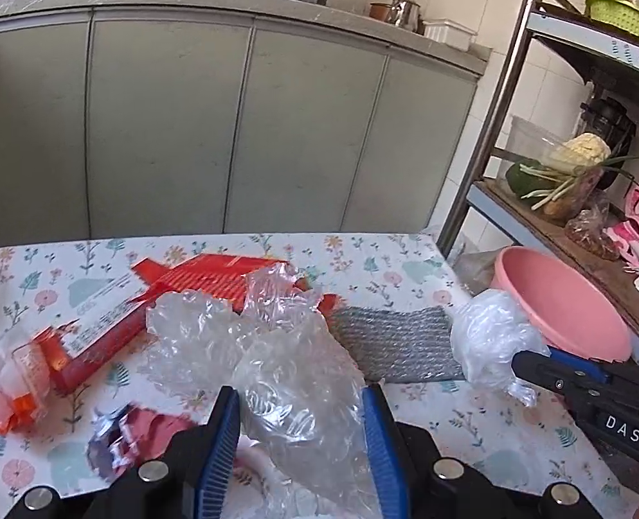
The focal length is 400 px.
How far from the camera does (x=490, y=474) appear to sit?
246mm

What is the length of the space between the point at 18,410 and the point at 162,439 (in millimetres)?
96

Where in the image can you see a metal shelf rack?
(627, 73)

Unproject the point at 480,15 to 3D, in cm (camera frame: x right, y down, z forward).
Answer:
(57.1, -87.8, 112.6)

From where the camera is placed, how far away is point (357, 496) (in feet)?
0.368

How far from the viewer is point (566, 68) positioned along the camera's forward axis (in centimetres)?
88.2

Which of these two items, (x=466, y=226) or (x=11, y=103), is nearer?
(x=11, y=103)

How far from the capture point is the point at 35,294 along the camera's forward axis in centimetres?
28.3

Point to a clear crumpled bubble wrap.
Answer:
(298, 394)

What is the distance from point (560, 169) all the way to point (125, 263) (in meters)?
0.713

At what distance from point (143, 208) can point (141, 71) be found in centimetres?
38.2

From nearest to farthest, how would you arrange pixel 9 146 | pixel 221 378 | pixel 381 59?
pixel 221 378 → pixel 9 146 → pixel 381 59

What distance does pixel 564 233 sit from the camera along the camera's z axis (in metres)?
0.646

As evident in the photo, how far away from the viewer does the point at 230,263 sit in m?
0.263

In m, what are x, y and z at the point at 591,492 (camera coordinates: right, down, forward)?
(0.236, 0.189, 0.233)

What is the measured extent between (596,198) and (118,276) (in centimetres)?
85.2

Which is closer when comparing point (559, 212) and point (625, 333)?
point (625, 333)

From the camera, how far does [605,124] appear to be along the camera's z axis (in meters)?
0.672

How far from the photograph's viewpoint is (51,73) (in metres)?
0.702
